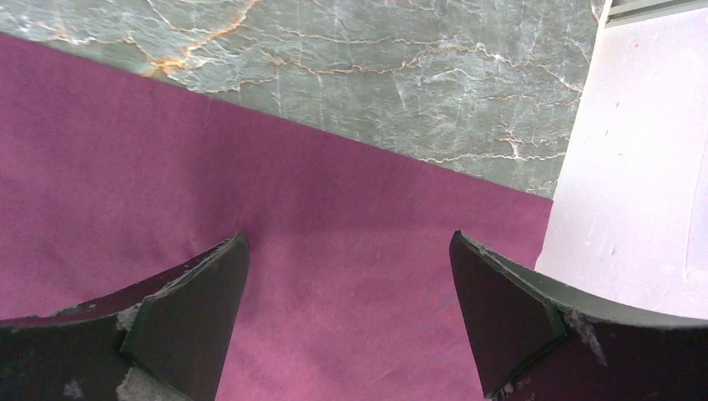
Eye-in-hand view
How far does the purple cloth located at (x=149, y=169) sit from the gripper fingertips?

about 8.1 cm

